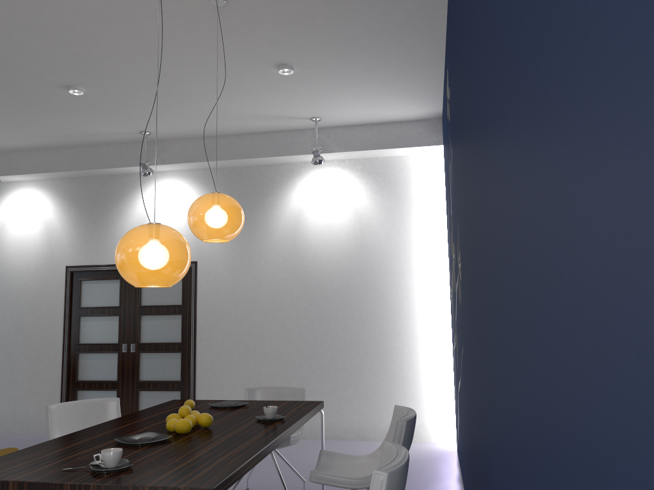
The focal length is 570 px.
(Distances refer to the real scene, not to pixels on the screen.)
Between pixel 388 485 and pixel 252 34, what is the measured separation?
341cm

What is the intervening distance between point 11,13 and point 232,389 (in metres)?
4.36

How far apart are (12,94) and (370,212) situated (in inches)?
150

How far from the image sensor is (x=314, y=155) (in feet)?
20.0

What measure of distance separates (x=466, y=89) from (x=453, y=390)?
433cm

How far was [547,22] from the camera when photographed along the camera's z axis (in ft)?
2.82

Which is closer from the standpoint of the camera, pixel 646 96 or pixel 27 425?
pixel 646 96

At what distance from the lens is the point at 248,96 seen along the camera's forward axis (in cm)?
548

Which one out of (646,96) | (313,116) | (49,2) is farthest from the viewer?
(313,116)

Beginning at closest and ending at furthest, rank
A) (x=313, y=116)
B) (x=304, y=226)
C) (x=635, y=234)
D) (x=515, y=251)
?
(x=635, y=234) → (x=515, y=251) → (x=313, y=116) → (x=304, y=226)

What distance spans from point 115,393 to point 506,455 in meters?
6.22

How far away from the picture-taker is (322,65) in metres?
4.84

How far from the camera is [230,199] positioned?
3540mm

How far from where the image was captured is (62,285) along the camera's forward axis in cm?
714

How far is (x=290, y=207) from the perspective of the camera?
6713 millimetres

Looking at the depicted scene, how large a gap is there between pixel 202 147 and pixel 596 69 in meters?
6.40

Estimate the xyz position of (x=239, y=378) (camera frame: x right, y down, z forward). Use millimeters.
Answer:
(-1020, 1547, 6580)

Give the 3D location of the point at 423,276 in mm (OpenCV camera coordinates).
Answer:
(1075, 354, 6334)

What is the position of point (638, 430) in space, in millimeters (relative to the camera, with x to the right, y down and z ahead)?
(297, 177, 539)

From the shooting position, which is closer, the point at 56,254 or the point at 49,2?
the point at 49,2

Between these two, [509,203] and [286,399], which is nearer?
[509,203]

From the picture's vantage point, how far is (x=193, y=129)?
643cm

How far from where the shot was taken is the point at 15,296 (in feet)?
23.8
